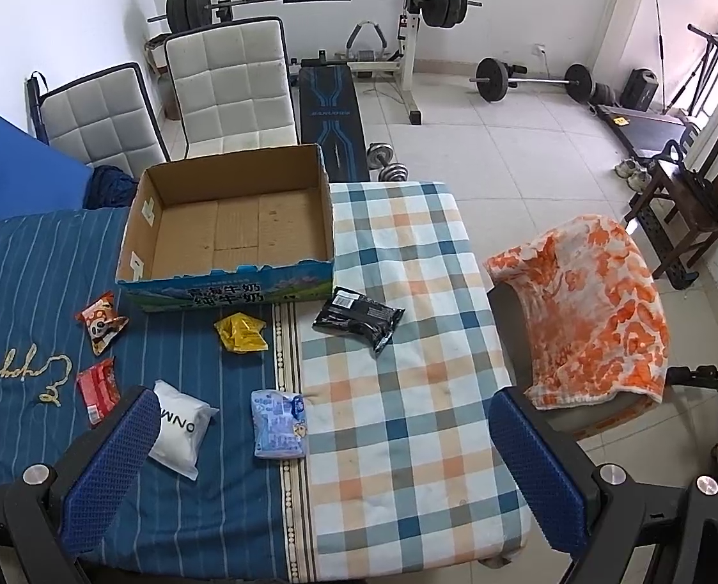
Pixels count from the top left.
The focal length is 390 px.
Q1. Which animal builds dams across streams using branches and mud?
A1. The beaver

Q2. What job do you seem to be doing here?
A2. I seem to be packing the small packets on the table into the open cardboard box.

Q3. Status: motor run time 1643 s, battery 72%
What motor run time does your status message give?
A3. 1643 s

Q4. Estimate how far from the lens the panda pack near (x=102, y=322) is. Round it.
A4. 0.54 metres.

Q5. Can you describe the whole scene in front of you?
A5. An open cardboard box and several small colourful packets sit on a table covered with blue striped and checked cloth. Chairs stand around the table, one draped with an orange and white cloth. Behind it is a tiled floor with barbells and other exercise equipment.

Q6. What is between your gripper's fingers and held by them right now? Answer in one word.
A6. Nothing

